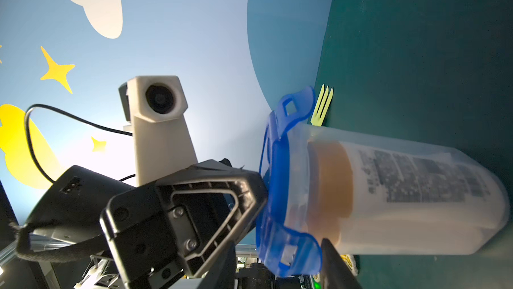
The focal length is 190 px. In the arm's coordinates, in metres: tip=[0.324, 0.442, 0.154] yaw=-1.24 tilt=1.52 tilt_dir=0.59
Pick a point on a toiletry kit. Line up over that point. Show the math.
Toiletry kit: pixel (331, 180)
Spot straight below the gripper: (274, 253)
Error right in the image ≈ 0.027 m
Error up in the image ≈ 0.024 m
Image right, in the arm's axes = (cos(yaw), sin(yaw)) = (cos(-1.24), sin(-1.24)) = (0.325, -0.946)
Image up, in the arm's axes = (-sin(yaw), cos(yaw)) = (0.946, 0.325)
Move = error right × image right + error up × image up = 0.027 × (0.325, -0.946) + 0.024 × (0.946, 0.325) = (0.031, -0.018) m
New position = tip + move = (0.324, 0.442) + (0.031, -0.018) = (0.355, 0.424) m
Length of the move = √(0.031² + (-0.018)²) = 0.036 m
Lined up to begin with (within 0.02 m)? 0.036 ≥ 0.02, so no
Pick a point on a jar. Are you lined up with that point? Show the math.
Jar: pixel (473, 174)
Spot straight below the gripper: (274, 253)
Error right in the image ≈ 0.034 m
Error up in the image ≈ 0.038 m
Image right, in the arm's axes = (cos(yaw), sin(yaw)) = (cos(-1.24), sin(-1.24)) = (0.325, -0.946)
Image up, in the arm's axes = (-sin(yaw), cos(yaw)) = (0.946, 0.325)
Move = error right × image right + error up × image up = 0.034 × (0.325, -0.946) + 0.038 × (0.946, 0.325) = (0.047, -0.020) m
New position = tip + move = (0.324, 0.442) + (0.047, -0.020) = (0.371, 0.422) m
Length of the move = √(0.047² + (-0.020)²) = 0.051 m
Lined up (within 0.02 m)? 0.051 ≥ 0.02, so no
